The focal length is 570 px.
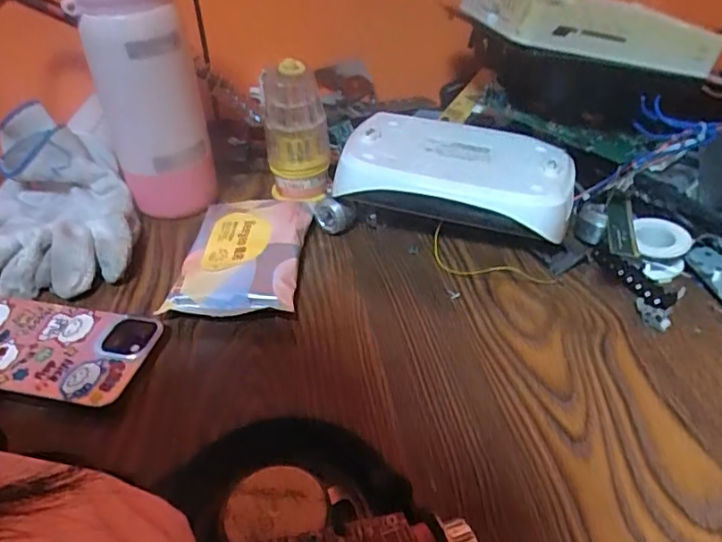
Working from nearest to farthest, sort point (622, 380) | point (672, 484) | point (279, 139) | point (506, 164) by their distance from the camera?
point (672, 484) < point (622, 380) < point (506, 164) < point (279, 139)

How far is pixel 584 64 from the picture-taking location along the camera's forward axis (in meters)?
0.362

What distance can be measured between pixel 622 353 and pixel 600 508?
4.09 inches

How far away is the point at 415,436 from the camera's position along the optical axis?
31.4 cm

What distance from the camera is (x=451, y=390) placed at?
0.324m

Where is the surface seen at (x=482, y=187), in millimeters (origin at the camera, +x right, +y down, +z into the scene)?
(78, -54, 368)

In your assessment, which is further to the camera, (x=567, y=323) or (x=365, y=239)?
(x=365, y=239)

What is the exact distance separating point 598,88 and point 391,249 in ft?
0.592

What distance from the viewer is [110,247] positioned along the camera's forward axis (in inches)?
16.11

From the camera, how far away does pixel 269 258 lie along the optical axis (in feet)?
1.237

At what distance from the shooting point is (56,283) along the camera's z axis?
1.298 feet

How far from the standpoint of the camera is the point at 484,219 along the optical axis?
1.250ft

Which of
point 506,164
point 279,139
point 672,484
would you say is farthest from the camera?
point 279,139

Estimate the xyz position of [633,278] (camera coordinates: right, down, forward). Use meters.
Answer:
(0.176, 0.005, 0.375)

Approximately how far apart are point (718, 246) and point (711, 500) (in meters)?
0.185

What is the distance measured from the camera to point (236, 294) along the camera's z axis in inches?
14.46

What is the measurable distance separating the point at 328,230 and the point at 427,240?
77 millimetres

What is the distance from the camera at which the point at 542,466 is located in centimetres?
27.9

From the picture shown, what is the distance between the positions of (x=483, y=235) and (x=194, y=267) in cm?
20.3

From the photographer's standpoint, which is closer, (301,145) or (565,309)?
(565,309)

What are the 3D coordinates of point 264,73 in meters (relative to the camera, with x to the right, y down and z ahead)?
(-0.094, -0.192, 0.551)

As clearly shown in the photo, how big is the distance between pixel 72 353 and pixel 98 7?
0.712 ft
